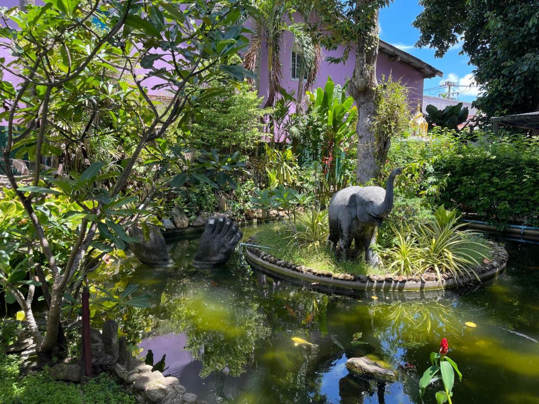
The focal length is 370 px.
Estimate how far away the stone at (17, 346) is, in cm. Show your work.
Opposite edges: (5, 351), (33, 341)
Real span ~ 24.5 cm
Span in pixels = sqrt((33 - 5)**2 + (351 - 341)**2) = 30 px
Distance from the camera = focal length * real span / span in pixels = 370 * 24.5 / 30 = 302.2 cm
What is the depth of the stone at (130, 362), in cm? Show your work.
Opposite edges: (129, 352), (129, 370)
Real span ~ 14.5 cm
Span in pixels = 370 - 352 = 18 px
Distance from the camera = focal length * real span / span in pixels = 370 * 14.5 / 18 = 298.1 cm
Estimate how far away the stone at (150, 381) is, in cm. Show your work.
Opposite edges: (132, 387), (161, 373)
Real span ~ 24.4 cm
Span in pixels = sqrt((161 - 132)**2 + (387 - 373)**2) = 32 px
Distance from the camera = focal length * real span / span in pixels = 370 * 24.4 / 32 = 282.1 cm
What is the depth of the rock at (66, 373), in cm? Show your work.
Opposite edges: (49, 372), (80, 373)
Real span ~ 23.6 cm
Span in pixels = sqrt((80 - 49)**2 + (373 - 372)**2) = 31 px
Distance from the camera = focal length * real span / span in pixels = 370 * 23.6 / 31 = 281.7 cm
